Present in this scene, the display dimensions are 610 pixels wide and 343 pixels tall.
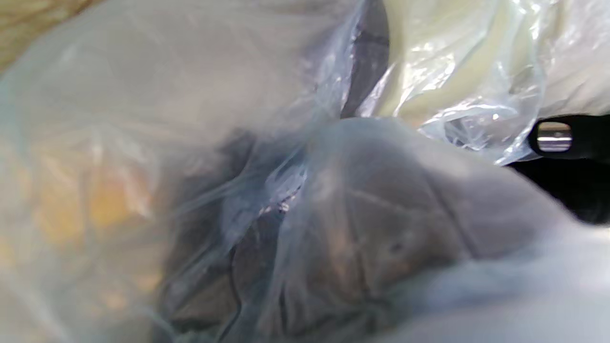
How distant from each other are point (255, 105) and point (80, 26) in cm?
5.7

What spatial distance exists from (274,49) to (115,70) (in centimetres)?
5.0

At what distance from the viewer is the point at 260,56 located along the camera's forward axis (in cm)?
8.6

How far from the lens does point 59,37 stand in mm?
77

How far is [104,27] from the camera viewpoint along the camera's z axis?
7.8cm

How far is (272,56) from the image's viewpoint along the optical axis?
86 millimetres

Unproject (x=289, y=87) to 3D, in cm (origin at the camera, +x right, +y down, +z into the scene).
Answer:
(-0.5, -2.8, 8.8)

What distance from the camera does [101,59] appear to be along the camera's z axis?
79mm

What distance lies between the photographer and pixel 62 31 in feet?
0.254

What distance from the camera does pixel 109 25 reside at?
78 millimetres

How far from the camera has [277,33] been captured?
86mm

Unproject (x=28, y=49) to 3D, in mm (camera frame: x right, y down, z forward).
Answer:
(-83, -36, 76)

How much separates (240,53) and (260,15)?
0.014m

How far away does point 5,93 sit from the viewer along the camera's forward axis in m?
0.074

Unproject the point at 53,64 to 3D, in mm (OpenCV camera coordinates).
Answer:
(-75, -32, 76)
